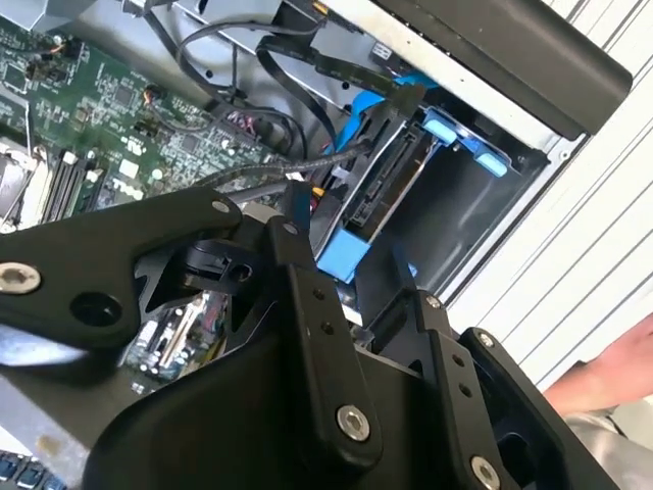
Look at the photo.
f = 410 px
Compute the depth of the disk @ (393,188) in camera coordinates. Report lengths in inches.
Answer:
8.4 inches
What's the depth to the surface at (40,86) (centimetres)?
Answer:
31.2 centimetres
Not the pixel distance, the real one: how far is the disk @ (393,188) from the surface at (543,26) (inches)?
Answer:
3.7 inches
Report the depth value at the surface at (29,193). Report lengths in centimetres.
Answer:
34.4 centimetres
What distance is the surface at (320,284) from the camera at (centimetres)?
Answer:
9.6 centimetres
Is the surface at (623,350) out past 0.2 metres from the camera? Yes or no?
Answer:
yes
